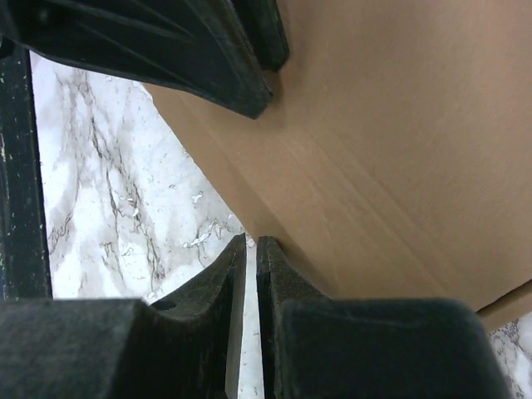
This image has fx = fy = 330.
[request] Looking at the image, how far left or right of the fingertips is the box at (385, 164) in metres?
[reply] 0.054 metres to the right, more or less.
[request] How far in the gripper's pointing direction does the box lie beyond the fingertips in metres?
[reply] Something like 0.012 metres.
